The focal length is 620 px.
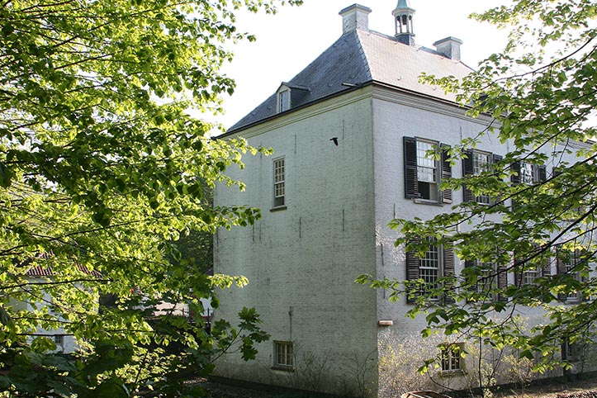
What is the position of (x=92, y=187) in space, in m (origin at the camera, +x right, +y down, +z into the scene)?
(-1.58, -0.09, 4.73)

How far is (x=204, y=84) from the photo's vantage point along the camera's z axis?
18.1ft

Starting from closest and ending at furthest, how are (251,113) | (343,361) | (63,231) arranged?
(63,231) → (343,361) → (251,113)

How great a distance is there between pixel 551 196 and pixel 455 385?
13.2m

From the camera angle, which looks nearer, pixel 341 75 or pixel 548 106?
pixel 548 106

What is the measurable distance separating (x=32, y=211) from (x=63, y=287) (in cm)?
77

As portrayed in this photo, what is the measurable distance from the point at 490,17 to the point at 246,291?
14.8 metres

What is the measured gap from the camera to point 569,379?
781 inches

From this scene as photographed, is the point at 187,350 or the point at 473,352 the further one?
the point at 473,352

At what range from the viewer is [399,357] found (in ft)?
51.2

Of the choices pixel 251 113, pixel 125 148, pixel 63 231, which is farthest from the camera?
pixel 251 113

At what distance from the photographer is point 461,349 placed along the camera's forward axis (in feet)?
16.5

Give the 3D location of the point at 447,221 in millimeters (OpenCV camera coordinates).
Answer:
(1189, 182, 4973)

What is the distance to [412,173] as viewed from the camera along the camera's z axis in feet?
56.0

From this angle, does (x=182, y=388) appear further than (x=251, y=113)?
No

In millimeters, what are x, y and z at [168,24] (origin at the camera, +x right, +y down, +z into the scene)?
(-1122, -1509, 5413)

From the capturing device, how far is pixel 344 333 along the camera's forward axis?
1613 centimetres

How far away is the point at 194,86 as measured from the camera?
5.45 metres

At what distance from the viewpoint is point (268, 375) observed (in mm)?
18151

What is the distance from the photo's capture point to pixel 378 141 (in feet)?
54.0

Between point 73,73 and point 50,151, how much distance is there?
1.92 meters

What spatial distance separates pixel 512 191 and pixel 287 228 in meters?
13.7

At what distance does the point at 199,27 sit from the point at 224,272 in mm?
15698
